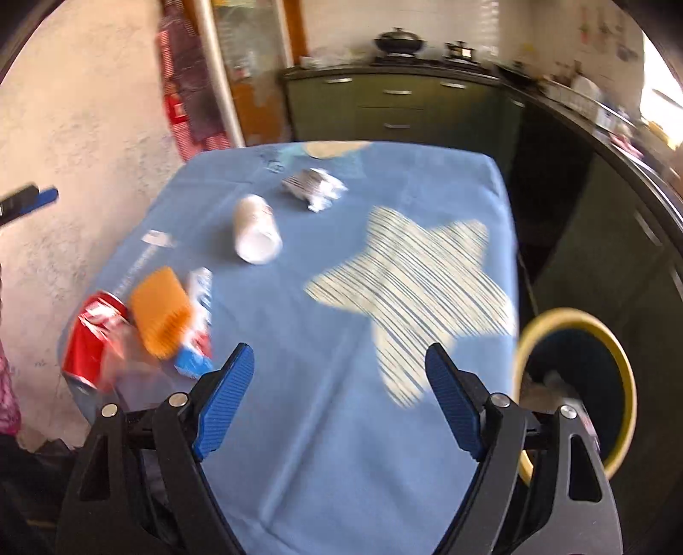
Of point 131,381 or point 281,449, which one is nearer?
point 281,449

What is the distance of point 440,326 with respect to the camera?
20.9 cm

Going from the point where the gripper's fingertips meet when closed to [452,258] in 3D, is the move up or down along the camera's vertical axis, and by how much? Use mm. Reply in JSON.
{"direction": "up", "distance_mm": 58}

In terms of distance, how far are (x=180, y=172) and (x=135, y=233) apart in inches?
7.51

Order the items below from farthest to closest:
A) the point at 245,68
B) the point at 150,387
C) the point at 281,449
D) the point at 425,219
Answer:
the point at 245,68 → the point at 425,219 → the point at 150,387 → the point at 281,449

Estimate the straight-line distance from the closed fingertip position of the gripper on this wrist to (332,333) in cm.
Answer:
8.9

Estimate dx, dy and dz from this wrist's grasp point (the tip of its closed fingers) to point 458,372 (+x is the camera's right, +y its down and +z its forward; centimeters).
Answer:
(4.3, -0.3, -4.5)

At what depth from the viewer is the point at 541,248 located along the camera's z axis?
84.0cm

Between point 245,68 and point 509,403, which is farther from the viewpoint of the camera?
point 245,68

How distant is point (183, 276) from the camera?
0.284 metres

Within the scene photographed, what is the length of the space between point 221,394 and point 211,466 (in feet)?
0.460

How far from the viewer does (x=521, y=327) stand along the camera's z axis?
2.826 feet

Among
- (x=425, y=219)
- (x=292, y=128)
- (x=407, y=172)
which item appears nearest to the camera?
(x=425, y=219)

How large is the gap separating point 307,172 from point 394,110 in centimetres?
128.4

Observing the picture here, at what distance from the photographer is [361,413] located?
172 mm

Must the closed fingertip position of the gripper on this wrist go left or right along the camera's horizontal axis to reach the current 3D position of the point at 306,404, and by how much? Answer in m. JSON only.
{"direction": "left", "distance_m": 0.026}

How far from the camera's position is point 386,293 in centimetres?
23.6

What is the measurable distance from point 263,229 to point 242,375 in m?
0.183

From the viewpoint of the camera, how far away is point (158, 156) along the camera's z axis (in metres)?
0.854

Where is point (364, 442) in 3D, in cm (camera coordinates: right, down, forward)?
(1.8, 11.4, 15.8)

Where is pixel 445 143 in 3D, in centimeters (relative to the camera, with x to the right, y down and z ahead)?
(64.0, -82.0, 133.1)

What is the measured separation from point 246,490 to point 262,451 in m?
0.037

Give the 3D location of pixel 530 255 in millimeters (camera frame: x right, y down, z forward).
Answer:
(858, -106, 941)

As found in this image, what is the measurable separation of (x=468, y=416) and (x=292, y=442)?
0.467 ft

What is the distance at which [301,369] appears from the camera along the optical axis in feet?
0.654

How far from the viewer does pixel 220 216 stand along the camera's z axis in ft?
1.163
